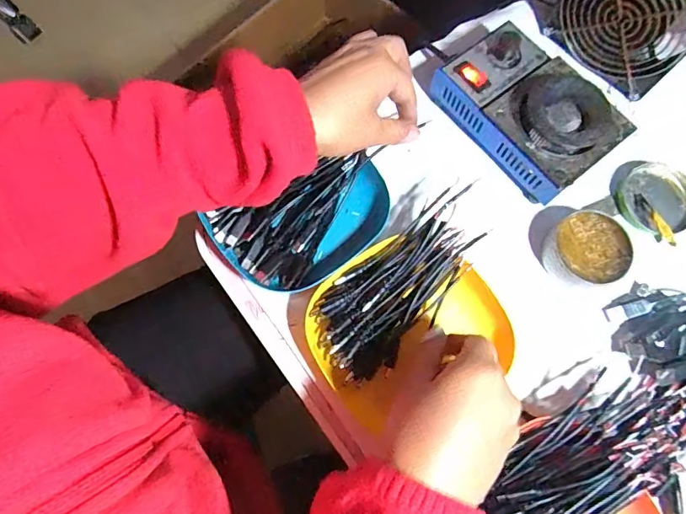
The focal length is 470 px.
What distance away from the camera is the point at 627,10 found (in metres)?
0.40

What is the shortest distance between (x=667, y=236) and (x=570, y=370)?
0.14m

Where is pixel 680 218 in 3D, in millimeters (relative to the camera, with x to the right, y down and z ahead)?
(295, -34, 414)

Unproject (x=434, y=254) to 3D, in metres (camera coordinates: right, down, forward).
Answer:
(0.071, -0.002, 0.366)

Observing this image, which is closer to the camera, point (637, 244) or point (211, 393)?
point (637, 244)

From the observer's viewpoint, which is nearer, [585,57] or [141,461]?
[141,461]

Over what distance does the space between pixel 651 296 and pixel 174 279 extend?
1.440 ft

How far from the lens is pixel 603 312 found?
392mm

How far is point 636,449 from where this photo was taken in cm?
31.9

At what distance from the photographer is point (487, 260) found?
0.40 m

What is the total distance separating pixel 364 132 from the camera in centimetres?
32.7

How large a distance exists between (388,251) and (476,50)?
0.20 m

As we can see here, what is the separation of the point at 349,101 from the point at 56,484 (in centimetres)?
26.5

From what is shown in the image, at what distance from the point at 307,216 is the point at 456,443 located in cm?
21.2

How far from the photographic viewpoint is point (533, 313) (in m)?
0.39

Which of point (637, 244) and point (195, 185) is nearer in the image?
point (195, 185)

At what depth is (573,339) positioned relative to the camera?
38.7 cm

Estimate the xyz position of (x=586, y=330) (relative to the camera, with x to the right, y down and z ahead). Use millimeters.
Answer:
(200, 61, 389)

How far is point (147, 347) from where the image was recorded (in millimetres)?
492

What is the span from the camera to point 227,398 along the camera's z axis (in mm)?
492

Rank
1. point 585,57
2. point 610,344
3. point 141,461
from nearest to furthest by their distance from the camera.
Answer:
point 141,461 → point 610,344 → point 585,57

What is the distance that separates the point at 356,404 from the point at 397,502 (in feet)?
0.40

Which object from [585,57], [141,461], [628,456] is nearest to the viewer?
[141,461]
